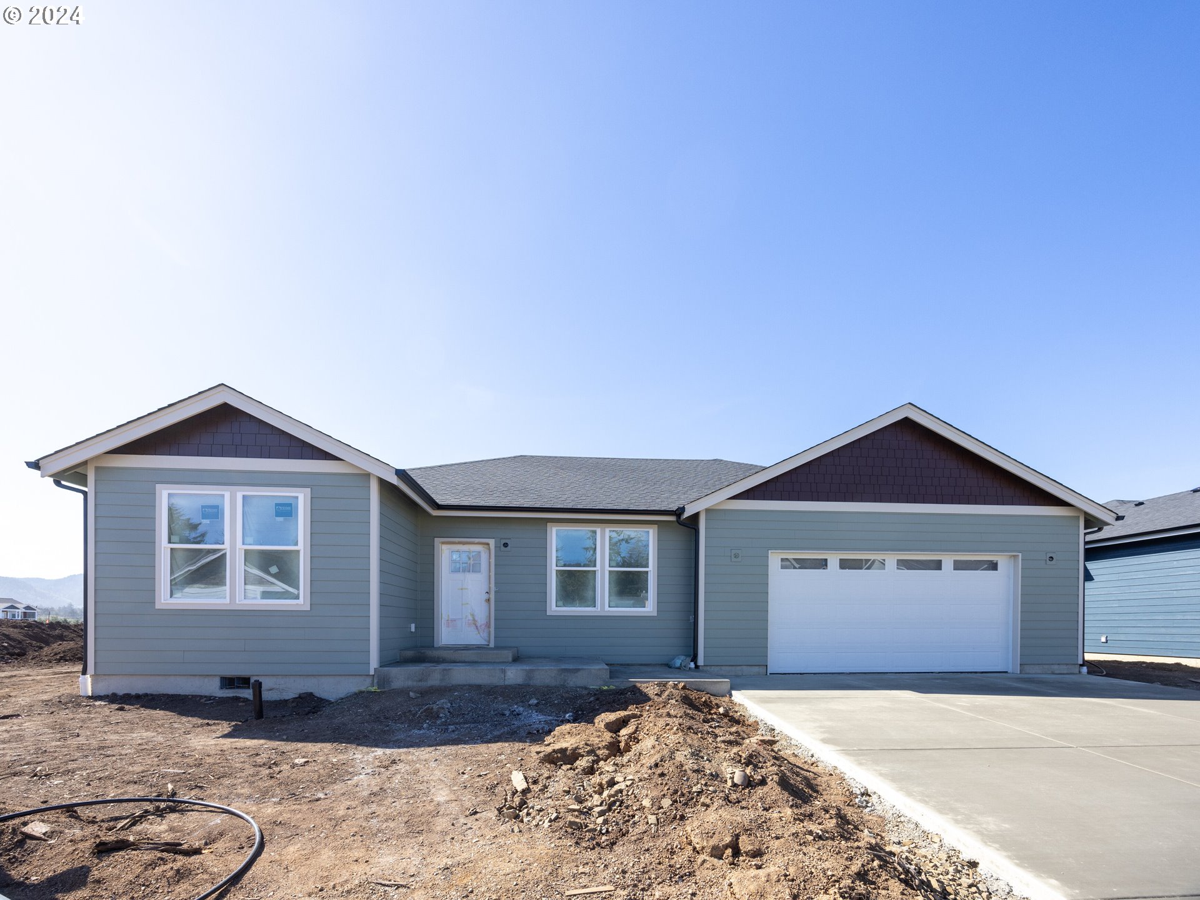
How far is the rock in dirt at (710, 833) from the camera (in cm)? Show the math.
Edge pixels: (685, 831), (741, 831)
Actual span ≈ 33.4 cm
Span in the image = 741 − 685 = 56 px
Focal length ≈ 680 px
Depth = focal length × actual span / span in the image = 680 × 33.4 / 56 = 405.6 cm
